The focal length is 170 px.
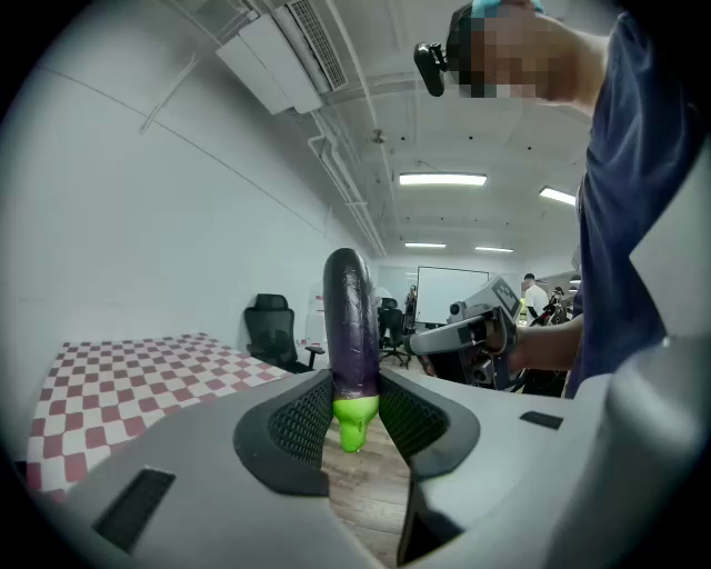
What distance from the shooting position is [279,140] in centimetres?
149.2

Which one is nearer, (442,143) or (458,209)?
(442,143)

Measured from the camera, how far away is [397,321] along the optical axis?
8.779ft

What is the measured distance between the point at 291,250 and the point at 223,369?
1.629 metres

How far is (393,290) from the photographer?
17.672 ft

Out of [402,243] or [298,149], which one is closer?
[298,149]

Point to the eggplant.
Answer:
(348, 321)

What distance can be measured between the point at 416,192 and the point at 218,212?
12.367 ft

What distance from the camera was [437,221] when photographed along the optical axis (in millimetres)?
4591

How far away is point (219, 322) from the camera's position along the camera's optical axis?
3.777ft

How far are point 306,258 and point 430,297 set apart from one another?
1939 millimetres

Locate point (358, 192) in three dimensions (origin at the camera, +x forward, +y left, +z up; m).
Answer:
(2.366, -0.056, 1.420)

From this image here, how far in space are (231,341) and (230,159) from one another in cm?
161.0

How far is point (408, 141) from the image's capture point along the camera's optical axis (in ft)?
6.764

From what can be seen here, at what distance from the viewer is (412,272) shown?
17.242ft

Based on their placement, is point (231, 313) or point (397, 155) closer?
point (231, 313)

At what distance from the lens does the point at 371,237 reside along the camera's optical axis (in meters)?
4.147

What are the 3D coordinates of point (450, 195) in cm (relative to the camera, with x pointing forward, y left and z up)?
(324.1, -218.1, 206.7)
